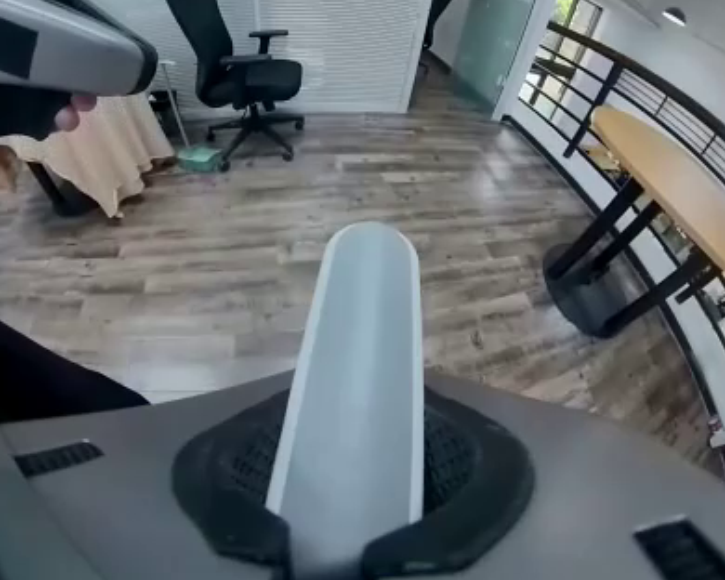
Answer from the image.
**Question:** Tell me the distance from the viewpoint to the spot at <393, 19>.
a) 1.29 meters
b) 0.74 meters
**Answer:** a

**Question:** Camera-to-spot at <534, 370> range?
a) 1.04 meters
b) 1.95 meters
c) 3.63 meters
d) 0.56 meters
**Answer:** a

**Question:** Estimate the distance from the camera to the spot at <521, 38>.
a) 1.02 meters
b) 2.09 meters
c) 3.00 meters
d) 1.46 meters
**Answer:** d

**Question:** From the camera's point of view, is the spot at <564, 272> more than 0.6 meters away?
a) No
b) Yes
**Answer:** b

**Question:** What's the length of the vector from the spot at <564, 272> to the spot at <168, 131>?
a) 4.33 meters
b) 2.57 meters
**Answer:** b

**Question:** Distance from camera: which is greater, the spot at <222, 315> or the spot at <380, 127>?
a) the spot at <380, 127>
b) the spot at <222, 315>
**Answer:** a

